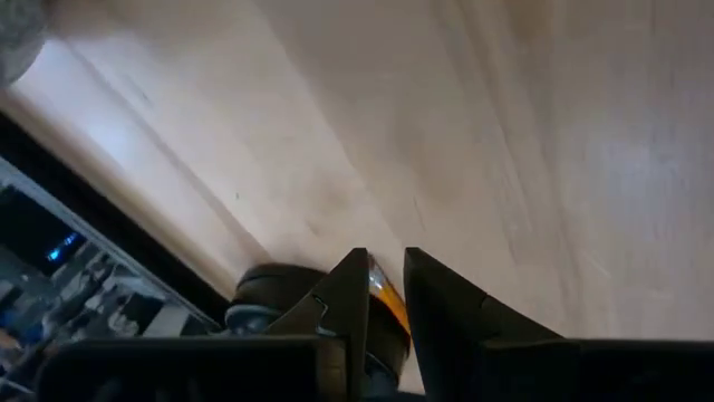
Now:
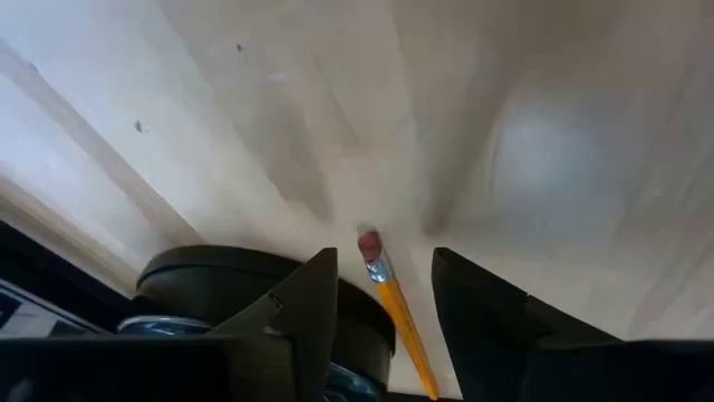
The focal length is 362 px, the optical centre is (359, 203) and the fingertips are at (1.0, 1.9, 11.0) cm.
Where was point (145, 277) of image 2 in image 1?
[241, 284]
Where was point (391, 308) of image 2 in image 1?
[397, 315]
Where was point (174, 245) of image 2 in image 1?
[257, 262]
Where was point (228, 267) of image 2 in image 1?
[288, 277]
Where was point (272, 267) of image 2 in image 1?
[314, 277]
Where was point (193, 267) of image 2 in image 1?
[268, 277]
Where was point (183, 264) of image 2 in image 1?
[262, 275]
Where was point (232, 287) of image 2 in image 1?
[290, 289]
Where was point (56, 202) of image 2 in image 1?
[193, 234]
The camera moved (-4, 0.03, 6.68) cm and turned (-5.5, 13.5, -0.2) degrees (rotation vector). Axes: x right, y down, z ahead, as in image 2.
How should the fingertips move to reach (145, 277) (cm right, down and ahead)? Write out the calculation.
Match in image 1: (241, 284)
Lens distortion: small
Corrected for the turn = (241, 284) rotated by (5.5, -13.5, 0.2) degrees = (140, 255)
Parallax in y = 255 - 277 = -22 px
Pixels from centre = 255 - 203 = 52 px
Depth = (focal length * move down - pixels from centre * move ahead) / parallax = (362 * 0.03 - 52 * 6.68) / (-22) = (10.86 - 347.36) / (-22) = -336.5 / (-22) = 15.3 cm
Right of the camera = (x - centre x) * depth / focal length = (145 - 359) * 15.3 / 362 = -9.0 cm
Down from the camera = (y - centre y) * depth / focal length = (277 - 203) * 15.3 / 362 = 3.1 cm
From the fingertips = (right, down, depth) - fingertips = (-9.0, 3.1, 15.3) - (1.0, 1.9, 11.0) = (-10.0, 1.2, 4.3) cm
Between the fingers? no
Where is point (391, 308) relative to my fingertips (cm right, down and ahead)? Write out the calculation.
Match in image 1: (397, 315)
Lens distortion: small
Corrected for the turn = (397, 315) rotated by (5.5, -13.5, 0.2) degrees = (311, 278)
Parallax in x = 311 - 391 = -80 px
Pixels from centre = 311 - 359 = -48 px
Depth = (focal length * move right - pixels from centre * move ahead) / parallax = (362 * (-4) - (-48) * 6.68) / (-80) = (-1448 - (-320.64)) / (-80) = -1127.36 / (-80) = 14.1 cm
Right of the camera = (x - centre x) * depth / focal length = (391 - 359) * 14.1 / 362 = 1.2 cm
Down from the camera = (y - centre y) * depth / focal length = (308 - 203) * 14.1 / 362 = 4.1 cm
From the fingertips = (right, down, depth) - fingertips = (1.2, 4.1, 14.1) - (1.0, 1.9, 11.0) = (0.2, 2.2, 3.1) cm
Between the fingers? no
